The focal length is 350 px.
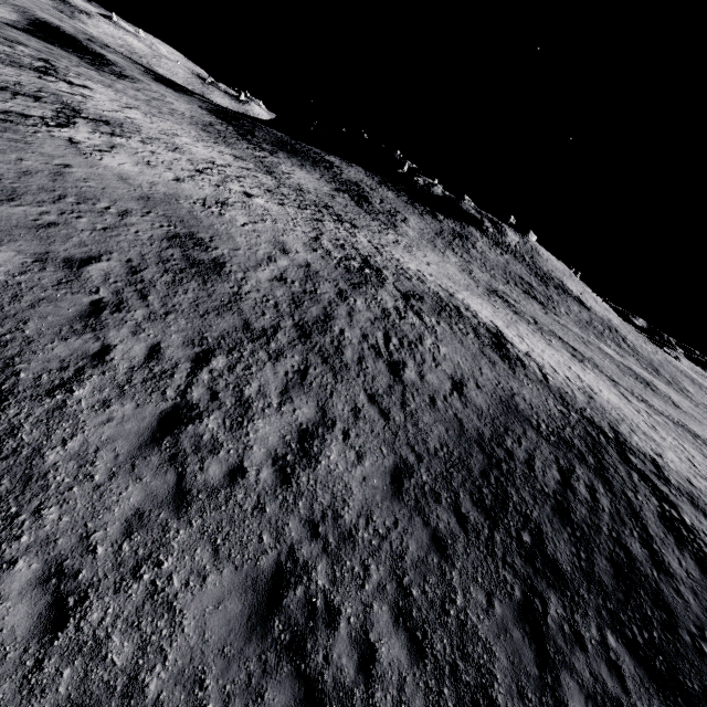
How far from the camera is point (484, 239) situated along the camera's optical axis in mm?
74500

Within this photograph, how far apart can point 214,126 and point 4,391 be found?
5737cm

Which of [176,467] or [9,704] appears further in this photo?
[176,467]

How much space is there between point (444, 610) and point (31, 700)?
6.59m

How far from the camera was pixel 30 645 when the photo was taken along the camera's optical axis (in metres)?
4.70

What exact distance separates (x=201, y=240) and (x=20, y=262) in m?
6.36

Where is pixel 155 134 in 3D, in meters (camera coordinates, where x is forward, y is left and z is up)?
(24.70, 13.86, 15.32)

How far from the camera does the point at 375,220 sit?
46156 mm

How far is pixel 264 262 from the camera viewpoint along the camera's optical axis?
15883 millimetres

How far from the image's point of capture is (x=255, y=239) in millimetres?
17406

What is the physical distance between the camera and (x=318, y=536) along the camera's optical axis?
7.40 metres

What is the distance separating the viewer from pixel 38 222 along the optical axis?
35.5 ft

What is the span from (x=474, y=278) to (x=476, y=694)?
44775mm

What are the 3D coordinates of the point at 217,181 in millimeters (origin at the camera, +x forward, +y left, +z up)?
(22109, 8533, 10744)

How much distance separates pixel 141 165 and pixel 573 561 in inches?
950

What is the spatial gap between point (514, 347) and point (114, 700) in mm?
23361

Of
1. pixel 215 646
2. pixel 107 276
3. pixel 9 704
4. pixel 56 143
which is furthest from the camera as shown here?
pixel 56 143

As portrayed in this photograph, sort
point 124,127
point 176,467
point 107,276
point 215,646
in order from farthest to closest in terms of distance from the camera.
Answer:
point 124,127
point 107,276
point 176,467
point 215,646

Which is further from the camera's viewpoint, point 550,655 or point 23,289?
point 23,289

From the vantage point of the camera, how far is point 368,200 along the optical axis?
5688cm

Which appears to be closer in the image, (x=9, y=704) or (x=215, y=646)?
(x=9, y=704)

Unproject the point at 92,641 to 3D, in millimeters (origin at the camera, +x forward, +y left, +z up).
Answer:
(4961, 3666, -4039)

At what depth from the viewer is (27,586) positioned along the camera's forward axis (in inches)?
201
